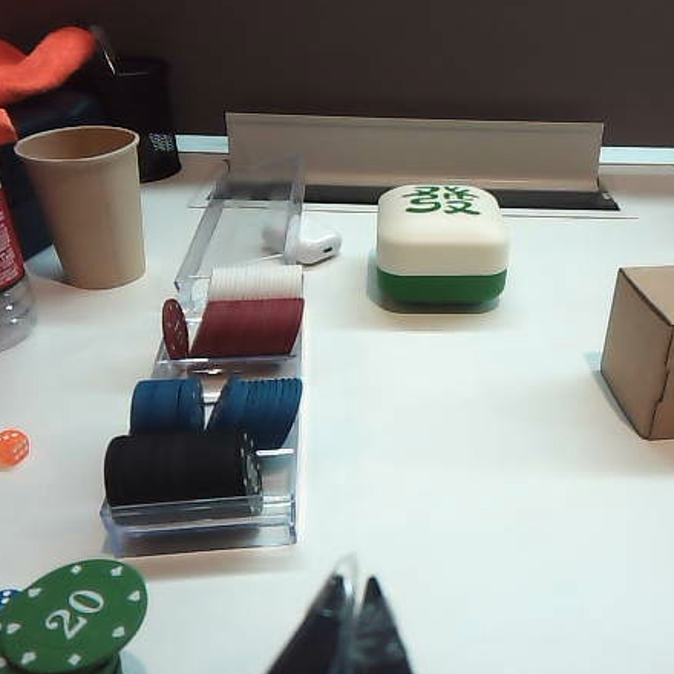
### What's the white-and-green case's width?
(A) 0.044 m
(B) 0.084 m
(B) 0.084 m

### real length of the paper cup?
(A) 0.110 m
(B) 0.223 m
(A) 0.110 m

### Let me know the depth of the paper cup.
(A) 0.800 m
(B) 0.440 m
(B) 0.440 m

